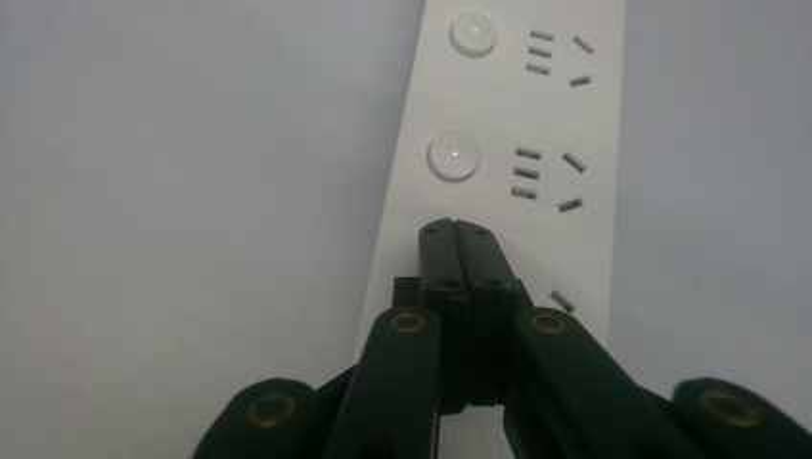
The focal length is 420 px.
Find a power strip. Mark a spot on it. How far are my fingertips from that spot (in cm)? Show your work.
Where the fingertips would meet: pixel (438, 253), depth ≈ 11.2 cm
Power strip: pixel (508, 123), depth ≈ 13.2 cm
Forward = object depth − fingertip depth = 13.2 − 11.2 = 2.0 cm
Right of the fingertips ≈ 2.4 cm
Down from the fingertips ≈ -4.0 cm
Total distance = √(forward² + right² + down²) = √(2.0² + 2.4² + (-4.0)²) = 5.1 cm
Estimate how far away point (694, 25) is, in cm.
18.9
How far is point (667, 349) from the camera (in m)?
0.15
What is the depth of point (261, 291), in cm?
13.4
